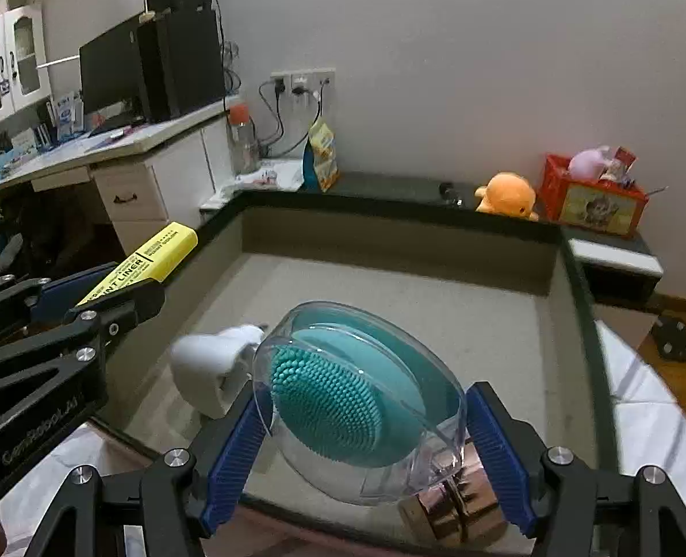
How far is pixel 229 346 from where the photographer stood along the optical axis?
0.161m

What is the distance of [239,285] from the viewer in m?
0.286

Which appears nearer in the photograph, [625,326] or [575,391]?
[575,391]

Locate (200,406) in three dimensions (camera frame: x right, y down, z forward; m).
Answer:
(-0.074, 0.065, 0.165)

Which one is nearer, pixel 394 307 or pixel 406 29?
pixel 394 307

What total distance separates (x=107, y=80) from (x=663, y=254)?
94.94 inches

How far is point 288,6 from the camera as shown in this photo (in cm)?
93.4

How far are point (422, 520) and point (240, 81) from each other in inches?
55.12

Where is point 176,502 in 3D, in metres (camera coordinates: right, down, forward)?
(-0.036, 0.045, 0.057)

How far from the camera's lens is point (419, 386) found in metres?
0.090

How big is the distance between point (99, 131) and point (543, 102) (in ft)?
5.628

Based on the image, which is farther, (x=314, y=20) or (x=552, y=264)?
(x=314, y=20)

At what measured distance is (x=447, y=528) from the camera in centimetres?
12.9

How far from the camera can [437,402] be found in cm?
8.8

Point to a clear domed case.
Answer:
(356,398)

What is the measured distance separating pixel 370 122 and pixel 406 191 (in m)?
0.282

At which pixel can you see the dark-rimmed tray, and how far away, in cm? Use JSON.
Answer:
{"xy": [574, 272], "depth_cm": 19.7}

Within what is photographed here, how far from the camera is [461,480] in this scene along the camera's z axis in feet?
0.478

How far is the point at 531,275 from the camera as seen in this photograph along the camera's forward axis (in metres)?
0.252
